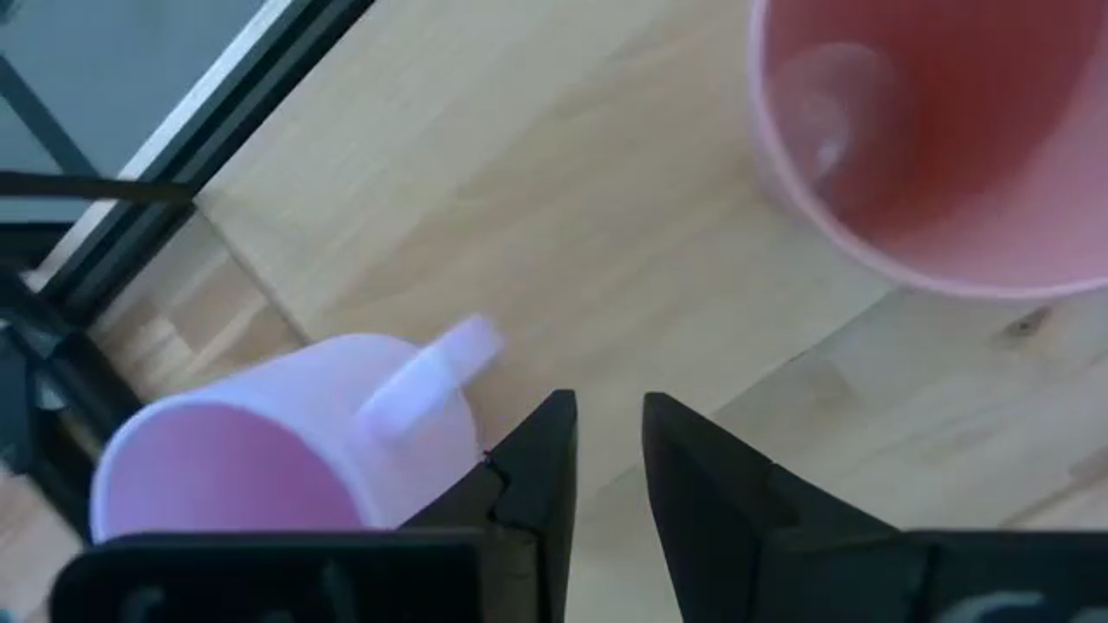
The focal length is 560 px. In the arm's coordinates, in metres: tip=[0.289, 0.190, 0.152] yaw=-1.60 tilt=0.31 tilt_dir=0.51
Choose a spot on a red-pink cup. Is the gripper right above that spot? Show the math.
Red-pink cup: pixel (937, 141)
Where the gripper would land: (633, 336)
Offset right in the image ≈ 0.097 m
Offset up in the image ≈ 0.069 m
Image right, in the arm's axes = (cos(yaw), sin(yaw)) = (cos(-1.60), sin(-1.60)) = (-0.029, -1.000)
Image up, in the arm's axes = (-sin(yaw), cos(yaw)) = (1.000, -0.029)
Move = offset right × image right + offset up × image up = 0.097 × (-0.029, -1.000) + 0.069 × (1.000, -0.029) = (0.066, -0.099) m
Target = tip + move = (0.289, 0.190) + (0.066, -0.099) = (0.355, 0.091) m
Distance to move = √(0.066² + (-0.099)²) = 0.119 m
Lined up (within 0.02 m)? 0.119 ≥ 0.02, so no
